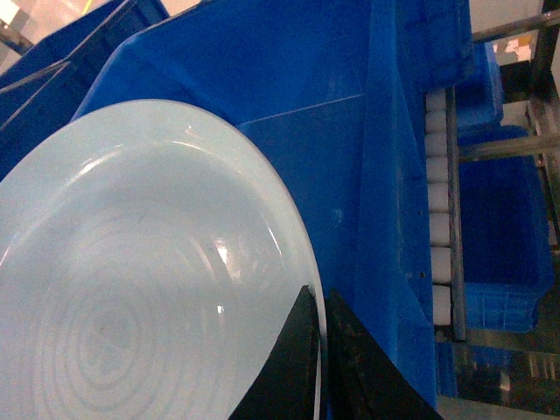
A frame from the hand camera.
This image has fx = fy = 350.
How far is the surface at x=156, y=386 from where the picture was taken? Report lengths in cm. Roughly 11.6 cm.
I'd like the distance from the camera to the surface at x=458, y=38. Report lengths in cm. Roughly 37.4 cm.
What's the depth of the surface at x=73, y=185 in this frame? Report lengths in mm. Roughly 155 mm.
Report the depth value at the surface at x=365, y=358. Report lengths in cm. Roughly 7.1 cm.
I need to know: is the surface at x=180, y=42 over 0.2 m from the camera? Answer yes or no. Yes.
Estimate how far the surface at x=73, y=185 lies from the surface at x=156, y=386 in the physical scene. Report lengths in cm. Roughly 9.6 cm.
